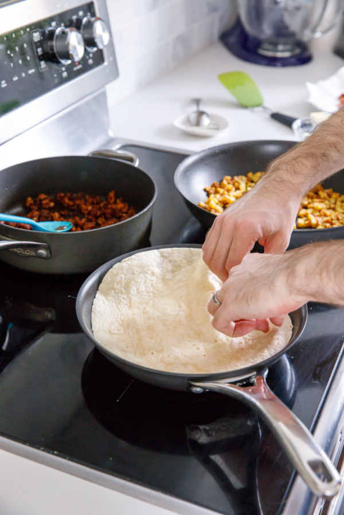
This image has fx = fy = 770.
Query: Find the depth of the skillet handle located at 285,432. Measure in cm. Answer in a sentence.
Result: I'd say 78.9cm.
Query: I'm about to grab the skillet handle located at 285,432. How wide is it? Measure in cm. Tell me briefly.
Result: Around 3.0cm, I'd say.
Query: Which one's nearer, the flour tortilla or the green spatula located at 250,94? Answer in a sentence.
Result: That's the flour tortilla.
